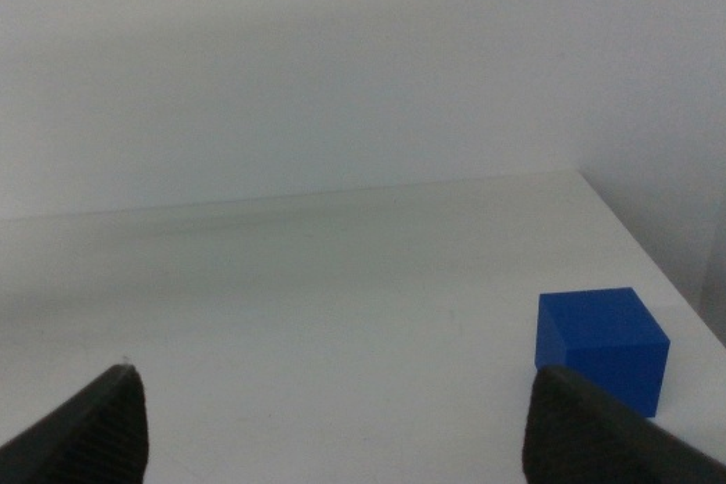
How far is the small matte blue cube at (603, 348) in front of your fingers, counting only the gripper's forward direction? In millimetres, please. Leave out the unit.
169
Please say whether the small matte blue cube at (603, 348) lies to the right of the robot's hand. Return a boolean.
true
